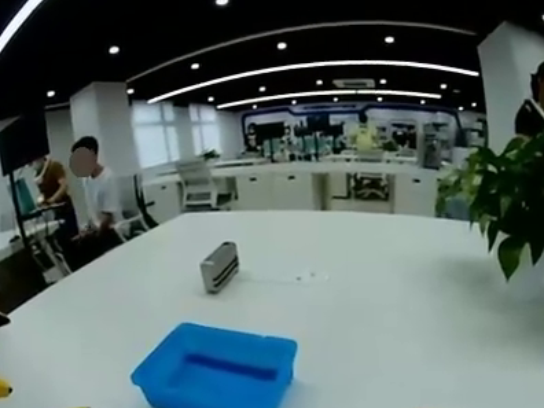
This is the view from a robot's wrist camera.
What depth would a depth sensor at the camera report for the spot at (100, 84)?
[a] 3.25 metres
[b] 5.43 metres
a
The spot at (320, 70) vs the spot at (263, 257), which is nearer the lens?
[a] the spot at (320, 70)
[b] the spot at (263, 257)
b
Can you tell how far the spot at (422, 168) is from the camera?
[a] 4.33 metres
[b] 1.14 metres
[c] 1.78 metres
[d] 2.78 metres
d
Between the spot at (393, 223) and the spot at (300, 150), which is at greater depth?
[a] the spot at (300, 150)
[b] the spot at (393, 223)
a
